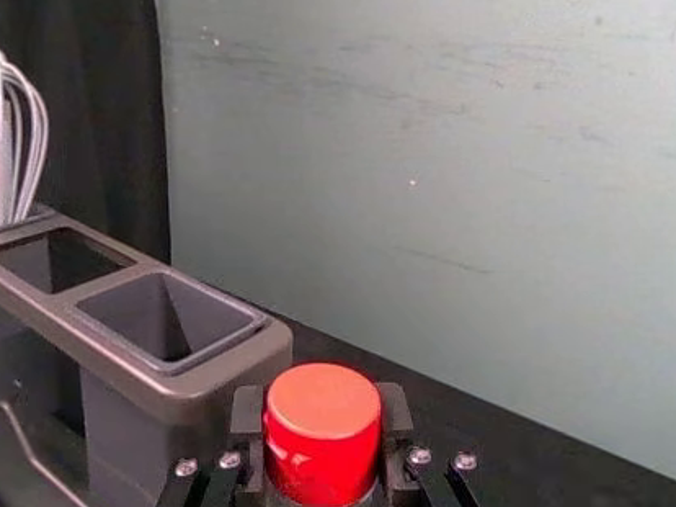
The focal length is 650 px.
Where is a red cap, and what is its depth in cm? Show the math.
Location: (322, 434)
Opposite edges: (265, 438), (381, 438)
Span in the image = 381 − 265 = 116 px
Physical span ≈ 2.5 cm
Depth = focal length × physical span ÷ span in the image = 650 × 2.5 ÷ 116 = 14.0 cm
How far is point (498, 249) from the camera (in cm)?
75.2
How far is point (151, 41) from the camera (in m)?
0.995
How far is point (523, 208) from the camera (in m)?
0.720
